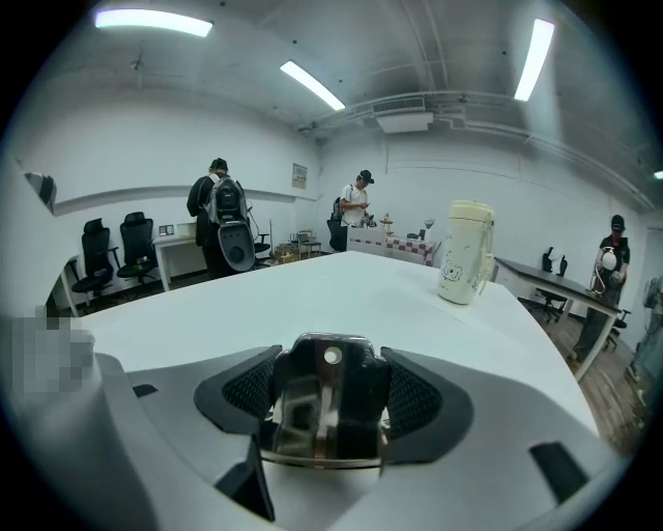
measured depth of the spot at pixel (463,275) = 0.2 meters
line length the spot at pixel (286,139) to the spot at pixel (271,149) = 0.5 meters
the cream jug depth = 0.2 meters
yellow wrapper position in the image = Not in frame
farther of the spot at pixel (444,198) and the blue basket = Not in view
